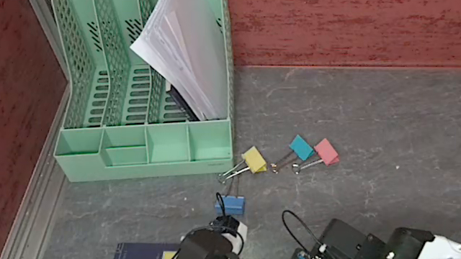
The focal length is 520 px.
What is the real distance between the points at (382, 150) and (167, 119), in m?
0.47
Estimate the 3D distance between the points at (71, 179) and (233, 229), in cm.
42.0
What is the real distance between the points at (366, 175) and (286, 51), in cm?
37.0
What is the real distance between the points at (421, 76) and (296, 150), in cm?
36.6
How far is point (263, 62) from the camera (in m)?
1.26
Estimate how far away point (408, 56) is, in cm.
124.2
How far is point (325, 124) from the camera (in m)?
1.14
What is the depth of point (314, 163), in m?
1.06
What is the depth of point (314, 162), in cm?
105.5
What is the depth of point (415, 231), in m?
0.62
